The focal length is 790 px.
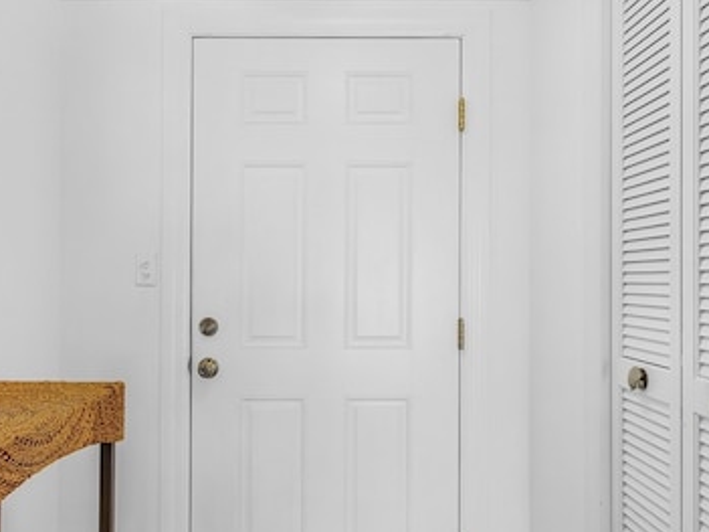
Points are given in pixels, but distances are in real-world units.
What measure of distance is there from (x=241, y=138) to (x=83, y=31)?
0.65 meters

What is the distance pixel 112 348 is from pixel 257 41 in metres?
1.17

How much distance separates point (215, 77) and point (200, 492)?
4.68 feet

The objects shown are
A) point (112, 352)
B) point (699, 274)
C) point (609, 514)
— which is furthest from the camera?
point (112, 352)

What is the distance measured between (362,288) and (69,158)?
3.61 ft

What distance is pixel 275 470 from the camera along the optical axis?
2.70m

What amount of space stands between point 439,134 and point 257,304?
86cm

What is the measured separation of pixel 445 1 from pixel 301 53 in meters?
0.52

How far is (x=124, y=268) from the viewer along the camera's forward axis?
267cm

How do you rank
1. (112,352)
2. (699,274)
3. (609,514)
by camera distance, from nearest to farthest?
(699,274) < (609,514) < (112,352)

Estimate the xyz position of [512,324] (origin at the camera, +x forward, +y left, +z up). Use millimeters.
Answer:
(2732, -539, -202)

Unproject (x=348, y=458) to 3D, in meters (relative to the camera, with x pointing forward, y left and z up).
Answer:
(2.72, 0.02, -0.66)

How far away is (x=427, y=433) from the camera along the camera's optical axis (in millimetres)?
2734

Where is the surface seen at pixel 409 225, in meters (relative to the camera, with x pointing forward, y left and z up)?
(2.75, -0.19, 0.14)

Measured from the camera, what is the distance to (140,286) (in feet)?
8.75

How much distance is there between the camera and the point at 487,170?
2.74 m

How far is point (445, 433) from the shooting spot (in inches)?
108

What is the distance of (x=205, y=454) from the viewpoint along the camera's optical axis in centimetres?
268

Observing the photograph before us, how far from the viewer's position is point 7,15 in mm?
2236

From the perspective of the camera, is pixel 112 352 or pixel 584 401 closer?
pixel 584 401

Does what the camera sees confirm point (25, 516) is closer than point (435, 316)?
Yes

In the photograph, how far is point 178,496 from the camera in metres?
2.65

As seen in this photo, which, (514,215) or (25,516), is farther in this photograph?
(514,215)
